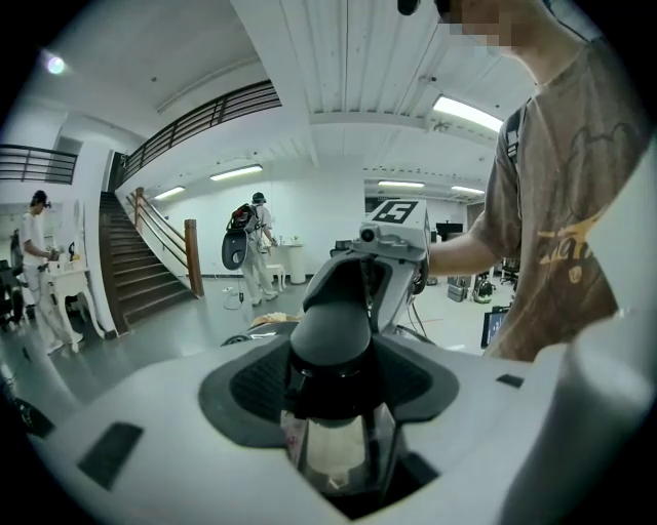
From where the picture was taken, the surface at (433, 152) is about 2.36 meters away.
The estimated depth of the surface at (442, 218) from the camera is 4.76 meters.
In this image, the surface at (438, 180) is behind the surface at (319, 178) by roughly 0.46 meters.
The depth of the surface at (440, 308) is 2.06 meters.
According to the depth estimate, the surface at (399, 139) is 2.17 meters from the camera.
